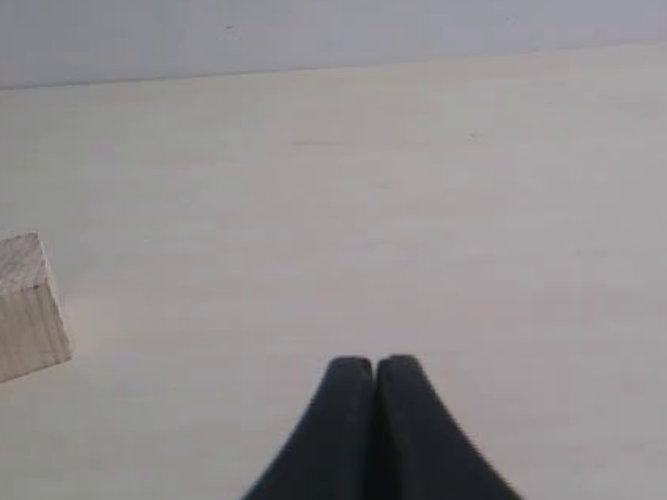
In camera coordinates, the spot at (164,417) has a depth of 37.2 centimetres.
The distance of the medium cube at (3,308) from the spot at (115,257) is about 10.6 centimetres.
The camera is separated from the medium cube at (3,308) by 37.9 centimetres.
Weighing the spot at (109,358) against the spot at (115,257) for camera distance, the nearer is the spot at (109,358).
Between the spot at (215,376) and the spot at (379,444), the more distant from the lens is the spot at (215,376).
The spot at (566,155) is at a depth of 53.5 centimetres.
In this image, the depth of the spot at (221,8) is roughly 65.9 centimetres.
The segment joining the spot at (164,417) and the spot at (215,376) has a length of 3.1 centimetres.
